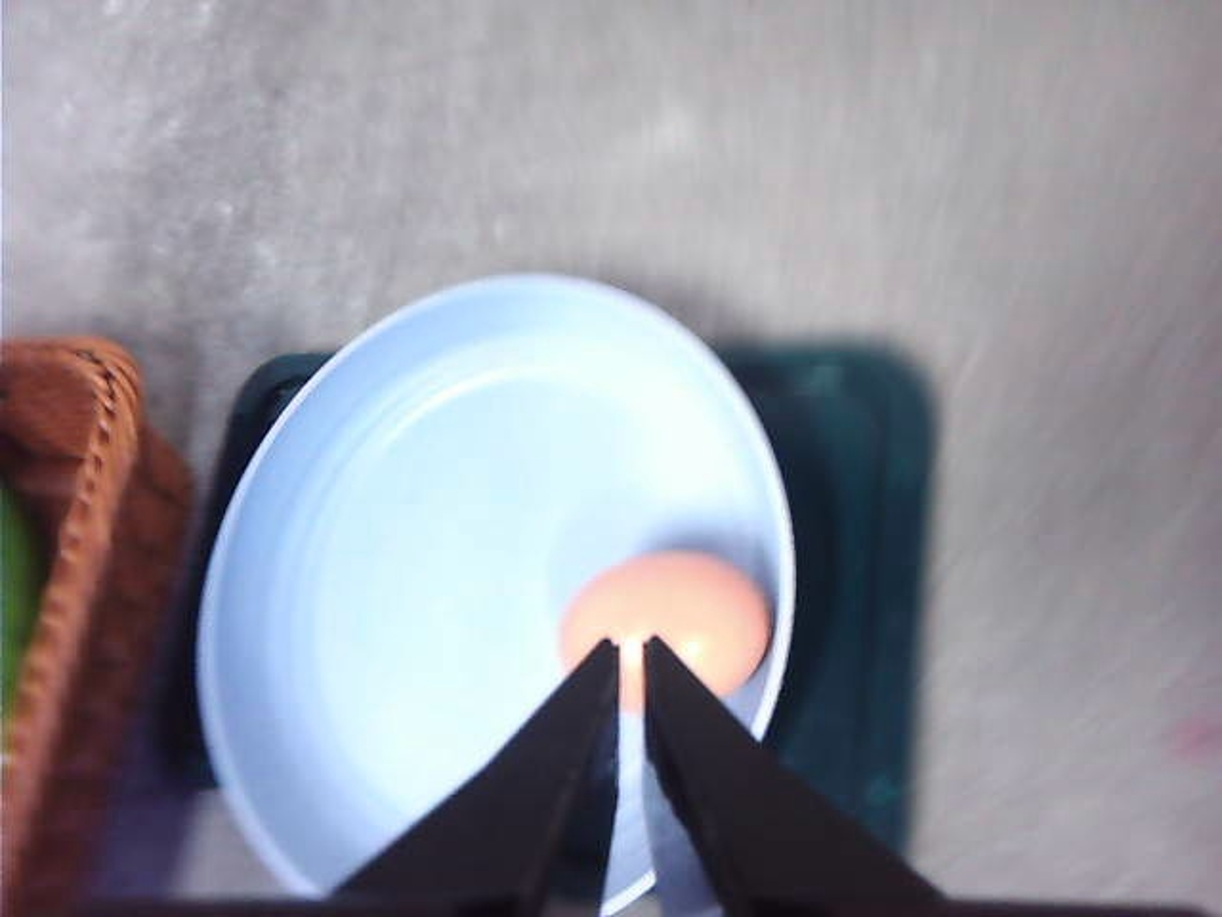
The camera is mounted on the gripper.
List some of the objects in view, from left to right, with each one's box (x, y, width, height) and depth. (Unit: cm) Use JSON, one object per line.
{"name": "brown wicker basket", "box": [0, 338, 191, 579], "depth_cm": 29.2}
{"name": "green vegetable", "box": [0, 485, 46, 235], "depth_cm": 34.2}
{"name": "dark green tray", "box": [166, 348, 768, 500], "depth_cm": 25.9}
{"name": "light blue plate", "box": [199, 275, 595, 638], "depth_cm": 30.6}
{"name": "orange oval object", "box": [559, 550, 212, 161], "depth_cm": 22.4}

